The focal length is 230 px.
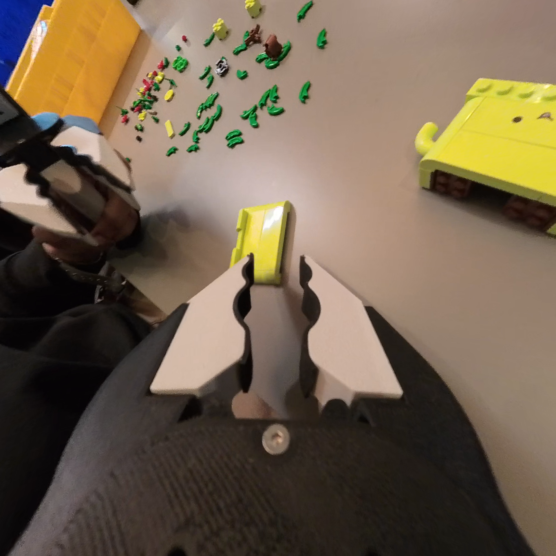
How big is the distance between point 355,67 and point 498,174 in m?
0.147

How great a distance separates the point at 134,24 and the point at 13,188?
0.517 m

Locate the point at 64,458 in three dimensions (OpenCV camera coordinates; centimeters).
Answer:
(-4.6, 3.9, 5.0)

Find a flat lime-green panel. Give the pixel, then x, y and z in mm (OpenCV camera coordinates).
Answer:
(264, 237), at (-10, -30, 174)

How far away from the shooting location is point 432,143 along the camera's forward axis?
0.123 m

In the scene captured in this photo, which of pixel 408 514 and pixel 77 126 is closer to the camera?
pixel 408 514

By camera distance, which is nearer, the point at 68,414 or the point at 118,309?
the point at 68,414

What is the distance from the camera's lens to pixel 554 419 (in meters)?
0.089

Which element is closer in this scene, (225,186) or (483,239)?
(483,239)

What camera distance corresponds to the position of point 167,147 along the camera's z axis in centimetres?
29.9

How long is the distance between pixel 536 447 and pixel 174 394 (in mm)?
135

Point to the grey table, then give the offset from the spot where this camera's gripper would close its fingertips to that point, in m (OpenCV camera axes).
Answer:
[361,210], offset (0.053, -0.029, -0.004)

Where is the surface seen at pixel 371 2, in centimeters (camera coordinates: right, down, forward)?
(7.3, -21.7, 18.3)

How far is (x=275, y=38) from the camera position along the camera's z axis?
0.212 m

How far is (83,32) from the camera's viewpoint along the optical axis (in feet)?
1.287

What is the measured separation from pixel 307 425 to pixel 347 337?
34 millimetres

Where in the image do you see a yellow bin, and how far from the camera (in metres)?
[75, 60], 0.396 metres

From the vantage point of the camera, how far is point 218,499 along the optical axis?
4.2 cm

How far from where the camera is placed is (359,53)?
0.177 metres

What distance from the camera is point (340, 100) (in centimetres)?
17.7
